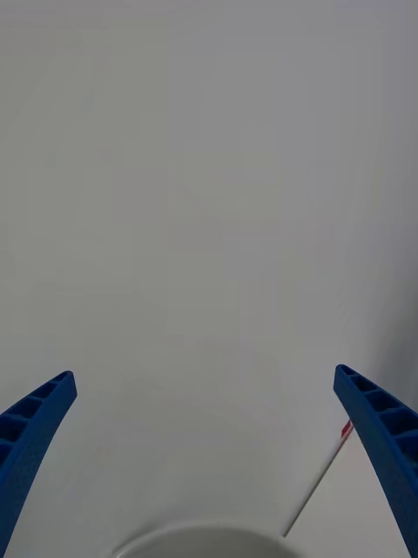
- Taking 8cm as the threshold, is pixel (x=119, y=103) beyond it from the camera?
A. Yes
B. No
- A.
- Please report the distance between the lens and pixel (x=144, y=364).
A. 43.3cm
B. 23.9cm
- B.
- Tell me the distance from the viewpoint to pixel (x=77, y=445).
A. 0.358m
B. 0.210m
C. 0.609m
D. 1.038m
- B.
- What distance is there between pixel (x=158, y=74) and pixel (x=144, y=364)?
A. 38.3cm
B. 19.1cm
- B.
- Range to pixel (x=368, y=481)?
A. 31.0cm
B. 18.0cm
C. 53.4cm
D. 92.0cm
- C.
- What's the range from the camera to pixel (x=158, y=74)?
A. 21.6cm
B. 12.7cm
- A.
